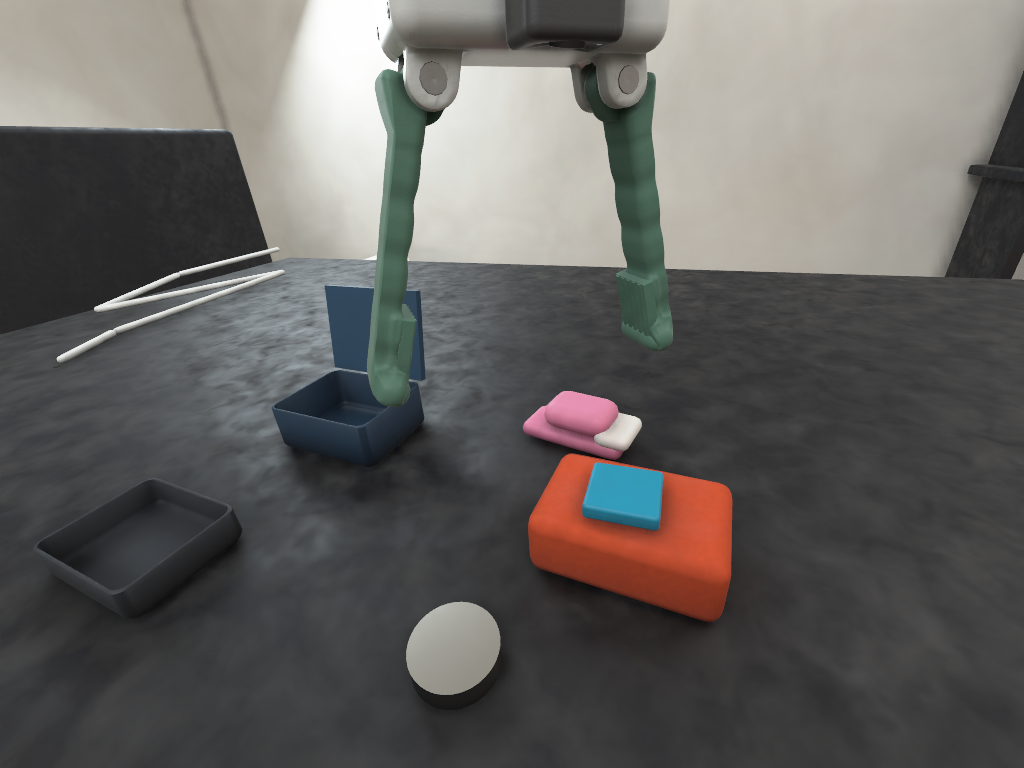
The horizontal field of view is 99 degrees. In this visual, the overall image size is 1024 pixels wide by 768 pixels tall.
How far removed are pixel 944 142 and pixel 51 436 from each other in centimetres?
214.2

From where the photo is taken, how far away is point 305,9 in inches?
75.24

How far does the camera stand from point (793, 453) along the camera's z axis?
42.2 cm

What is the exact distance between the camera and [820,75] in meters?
1.346

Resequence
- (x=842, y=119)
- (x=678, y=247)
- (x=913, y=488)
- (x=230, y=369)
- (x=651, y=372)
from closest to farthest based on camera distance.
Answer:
(x=913, y=488)
(x=651, y=372)
(x=230, y=369)
(x=842, y=119)
(x=678, y=247)

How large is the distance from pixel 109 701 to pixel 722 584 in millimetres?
369

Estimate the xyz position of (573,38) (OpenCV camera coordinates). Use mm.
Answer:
(18, -102, 130)

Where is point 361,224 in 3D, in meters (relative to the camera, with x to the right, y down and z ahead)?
(-0.783, -0.830, 2.296)

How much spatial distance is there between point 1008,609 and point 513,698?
31.1 centimetres

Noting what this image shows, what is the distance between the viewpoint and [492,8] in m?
0.136

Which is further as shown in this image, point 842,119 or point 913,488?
point 842,119

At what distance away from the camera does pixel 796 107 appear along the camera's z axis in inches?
55.16

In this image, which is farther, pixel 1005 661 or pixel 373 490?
pixel 373 490

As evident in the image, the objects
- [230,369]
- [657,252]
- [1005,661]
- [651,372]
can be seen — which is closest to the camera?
[657,252]

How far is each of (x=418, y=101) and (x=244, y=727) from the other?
1.060 feet

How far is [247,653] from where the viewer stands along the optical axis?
11.11 inches

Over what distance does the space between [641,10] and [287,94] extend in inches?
102.83

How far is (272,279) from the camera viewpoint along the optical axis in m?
1.274

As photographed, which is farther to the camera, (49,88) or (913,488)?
(49,88)

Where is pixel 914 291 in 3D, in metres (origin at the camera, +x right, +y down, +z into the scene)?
(0.737, -0.169, 0.807)

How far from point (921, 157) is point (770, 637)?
1736mm

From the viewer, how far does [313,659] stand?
276 millimetres

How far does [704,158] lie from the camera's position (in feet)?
5.119
